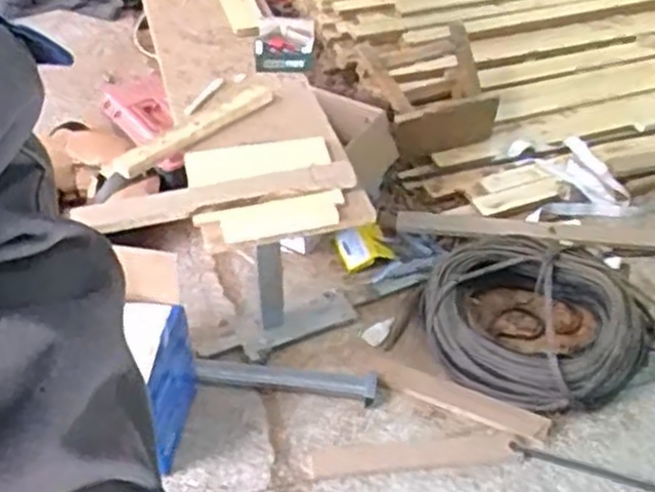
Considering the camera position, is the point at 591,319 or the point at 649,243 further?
the point at 649,243

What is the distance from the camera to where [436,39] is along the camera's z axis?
7.843ft

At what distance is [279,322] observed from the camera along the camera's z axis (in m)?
1.765

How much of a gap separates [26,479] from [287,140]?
4.283ft

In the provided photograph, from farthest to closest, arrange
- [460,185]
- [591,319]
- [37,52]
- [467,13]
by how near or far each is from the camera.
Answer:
1. [467,13]
2. [460,185]
3. [591,319]
4. [37,52]

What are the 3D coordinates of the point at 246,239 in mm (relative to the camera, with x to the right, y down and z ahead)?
(-135, -11, 1345)

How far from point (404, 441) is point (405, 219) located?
622 millimetres

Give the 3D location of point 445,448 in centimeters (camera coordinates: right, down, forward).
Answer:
(22.7, 38.8, 154.6)

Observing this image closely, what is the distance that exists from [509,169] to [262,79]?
0.769 meters

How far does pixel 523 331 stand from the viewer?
5.932 ft

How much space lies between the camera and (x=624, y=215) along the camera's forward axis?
2019 millimetres

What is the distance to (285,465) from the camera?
1527mm

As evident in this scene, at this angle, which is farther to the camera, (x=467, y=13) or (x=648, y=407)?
(x=467, y=13)

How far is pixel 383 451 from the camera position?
1550 millimetres

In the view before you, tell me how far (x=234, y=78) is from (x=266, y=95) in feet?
0.490

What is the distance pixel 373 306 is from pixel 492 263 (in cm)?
28.5

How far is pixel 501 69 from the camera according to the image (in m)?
2.434

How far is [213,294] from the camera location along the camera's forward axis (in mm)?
1857

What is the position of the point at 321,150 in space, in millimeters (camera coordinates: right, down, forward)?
(-10, -176, 1489)

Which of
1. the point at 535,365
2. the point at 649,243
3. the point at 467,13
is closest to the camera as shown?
the point at 535,365

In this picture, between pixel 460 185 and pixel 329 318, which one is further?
pixel 460 185

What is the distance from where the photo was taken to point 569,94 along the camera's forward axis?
2360mm

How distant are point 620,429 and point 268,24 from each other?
114.7 cm
